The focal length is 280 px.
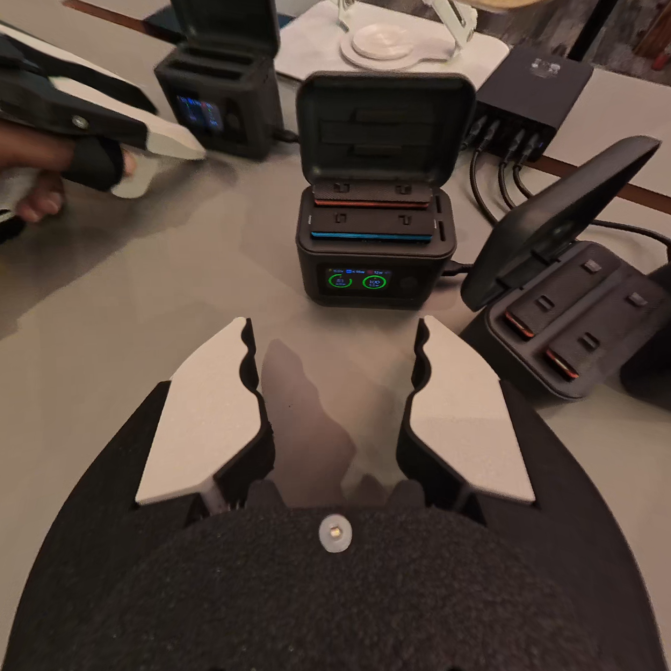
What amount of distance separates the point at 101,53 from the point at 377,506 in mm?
485

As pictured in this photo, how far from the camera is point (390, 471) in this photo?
0.449 feet

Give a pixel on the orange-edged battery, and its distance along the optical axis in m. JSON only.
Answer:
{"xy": [372, 194], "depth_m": 0.135}

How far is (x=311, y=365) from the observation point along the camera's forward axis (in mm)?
159

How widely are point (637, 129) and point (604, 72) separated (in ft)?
0.299

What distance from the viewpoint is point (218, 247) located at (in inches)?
7.58

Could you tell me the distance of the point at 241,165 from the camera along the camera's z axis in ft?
0.738

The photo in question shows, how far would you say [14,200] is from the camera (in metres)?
0.170

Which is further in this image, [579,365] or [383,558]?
[579,365]

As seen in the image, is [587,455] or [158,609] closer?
[158,609]

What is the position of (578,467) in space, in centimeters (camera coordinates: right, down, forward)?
(5.5, 3.0, 6.4)

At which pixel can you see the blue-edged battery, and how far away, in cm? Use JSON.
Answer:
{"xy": [372, 225], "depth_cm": 12.7}

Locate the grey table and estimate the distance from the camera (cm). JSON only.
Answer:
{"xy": [145, 326], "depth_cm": 16.9}

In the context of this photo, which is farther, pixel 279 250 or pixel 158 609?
pixel 279 250

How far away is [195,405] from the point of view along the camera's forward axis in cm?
7.9

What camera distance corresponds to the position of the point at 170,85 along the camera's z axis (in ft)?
0.648

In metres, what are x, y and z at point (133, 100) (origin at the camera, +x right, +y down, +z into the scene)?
(-0.154, -0.179, 0.214)

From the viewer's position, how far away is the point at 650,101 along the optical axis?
10.07 inches

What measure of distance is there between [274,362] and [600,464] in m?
0.172

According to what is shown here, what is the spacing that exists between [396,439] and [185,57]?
0.288 meters
